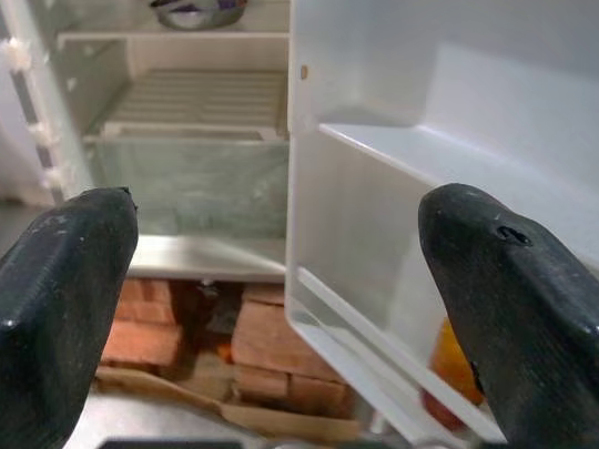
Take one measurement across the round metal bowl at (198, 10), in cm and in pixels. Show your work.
True size ≈ 14.5 cm
Edge pixels: (158, 18), (247, 1)
Apparent size = √((247 - 158)² + (18 - 1)²) = 91 px
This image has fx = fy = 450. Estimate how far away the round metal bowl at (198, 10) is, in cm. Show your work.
Depth = focal length · true size / apparent size = 450 · 14.5 / 91 = 71.7 cm
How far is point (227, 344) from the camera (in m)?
0.978
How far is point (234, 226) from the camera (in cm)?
91.2
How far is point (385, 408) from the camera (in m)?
0.584
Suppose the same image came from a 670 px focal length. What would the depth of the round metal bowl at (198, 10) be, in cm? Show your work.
Depth = focal length · true size / apparent size = 670 · 14.5 / 91 = 106.8 cm
